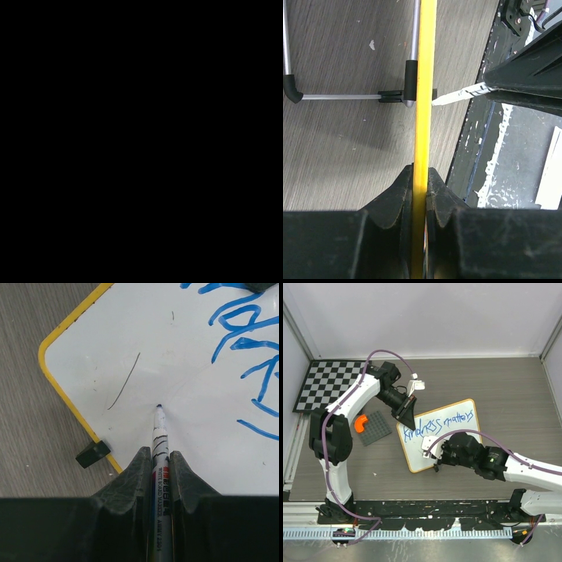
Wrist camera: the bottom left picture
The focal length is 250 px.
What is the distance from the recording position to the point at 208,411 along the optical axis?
0.599 feet

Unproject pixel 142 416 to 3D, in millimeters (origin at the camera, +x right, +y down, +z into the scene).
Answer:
(3, -5, 210)

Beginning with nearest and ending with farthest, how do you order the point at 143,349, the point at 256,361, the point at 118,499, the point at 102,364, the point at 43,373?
the point at 118,499 < the point at 256,361 < the point at 143,349 < the point at 102,364 < the point at 43,373

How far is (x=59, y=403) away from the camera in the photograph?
0.252 metres

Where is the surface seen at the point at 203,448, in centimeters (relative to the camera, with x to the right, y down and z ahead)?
(5.1, 2.1, 19.7)

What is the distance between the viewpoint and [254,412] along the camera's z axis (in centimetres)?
16.7

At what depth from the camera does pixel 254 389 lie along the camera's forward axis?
161 millimetres

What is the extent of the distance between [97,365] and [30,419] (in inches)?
3.45

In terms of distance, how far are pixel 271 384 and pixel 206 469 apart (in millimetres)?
86

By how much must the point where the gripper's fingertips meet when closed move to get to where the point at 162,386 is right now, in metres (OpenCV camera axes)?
(0.005, -0.047, 0.042)

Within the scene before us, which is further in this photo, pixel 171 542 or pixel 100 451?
pixel 100 451

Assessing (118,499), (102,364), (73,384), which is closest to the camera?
(118,499)

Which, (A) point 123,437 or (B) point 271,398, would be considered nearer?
(B) point 271,398

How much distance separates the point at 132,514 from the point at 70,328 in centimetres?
17.8

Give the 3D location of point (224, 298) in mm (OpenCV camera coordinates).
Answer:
(51, -74, 146)

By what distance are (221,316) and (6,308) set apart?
0.643ft

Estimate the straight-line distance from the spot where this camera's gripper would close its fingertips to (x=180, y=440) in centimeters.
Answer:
5.9

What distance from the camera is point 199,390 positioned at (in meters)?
0.179

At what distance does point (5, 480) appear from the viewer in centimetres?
23.6

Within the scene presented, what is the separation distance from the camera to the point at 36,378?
24.6cm

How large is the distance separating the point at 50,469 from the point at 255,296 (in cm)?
21.9

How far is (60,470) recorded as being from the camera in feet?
0.820

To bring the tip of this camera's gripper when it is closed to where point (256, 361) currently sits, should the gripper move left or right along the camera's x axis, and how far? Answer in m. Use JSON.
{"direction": "right", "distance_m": 0.061}

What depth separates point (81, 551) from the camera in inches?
1.41

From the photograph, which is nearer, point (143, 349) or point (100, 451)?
point (143, 349)

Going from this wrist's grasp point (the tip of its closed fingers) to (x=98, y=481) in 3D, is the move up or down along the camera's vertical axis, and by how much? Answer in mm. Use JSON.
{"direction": "down", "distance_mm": 40}

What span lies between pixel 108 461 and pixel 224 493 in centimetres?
12.0
